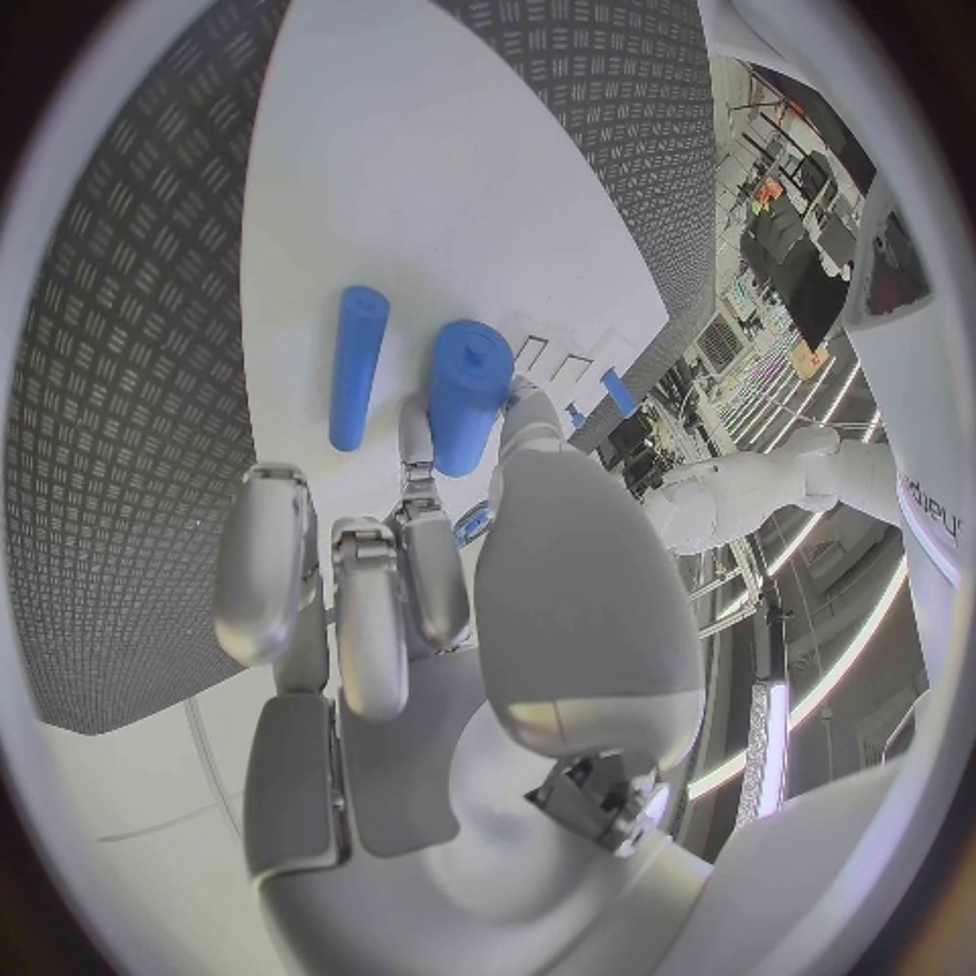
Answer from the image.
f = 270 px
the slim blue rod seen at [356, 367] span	4.9 centimetres
